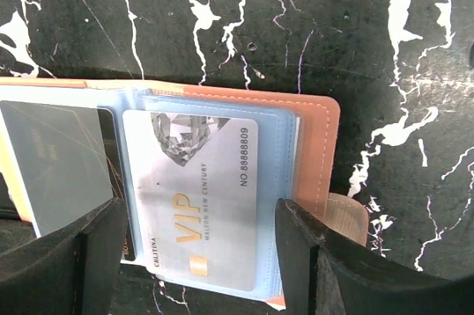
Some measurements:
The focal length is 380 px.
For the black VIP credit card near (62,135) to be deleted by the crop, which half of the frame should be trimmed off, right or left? left
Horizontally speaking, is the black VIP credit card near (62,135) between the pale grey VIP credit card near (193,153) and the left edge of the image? yes
